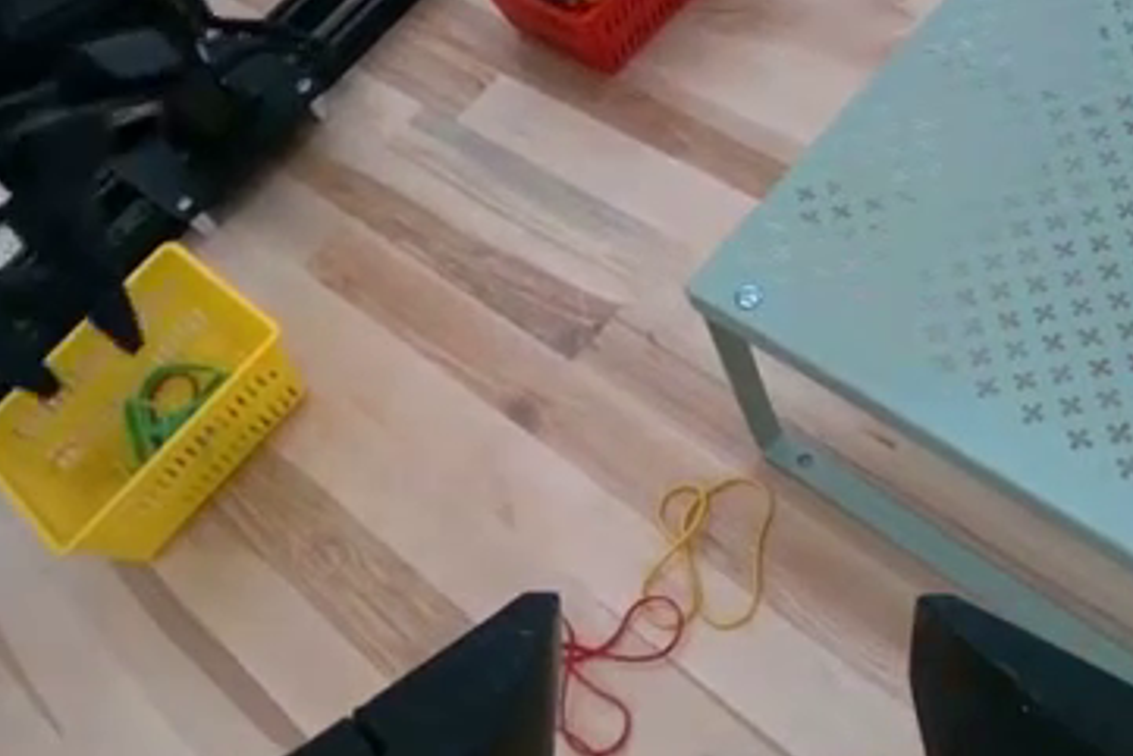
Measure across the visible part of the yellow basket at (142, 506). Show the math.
Physical span ≈ 15.6 cm
Edges: (32, 524), (252, 304)
Apparent span = √((252 - 32)² + (524 - 304)²) = 311 px
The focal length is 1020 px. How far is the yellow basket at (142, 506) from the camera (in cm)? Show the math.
Distance = focal length × physical span / apparent span = 1020 × 15.6 / 311 = 51.2 cm
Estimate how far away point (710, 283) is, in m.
0.36
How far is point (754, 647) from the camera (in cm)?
43.9
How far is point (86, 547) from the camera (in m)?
0.49
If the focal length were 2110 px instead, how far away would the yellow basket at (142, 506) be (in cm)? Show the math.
Distance = focal length × physical span / apparent span = 2110 × 15.6 / 311 = 105.8 cm
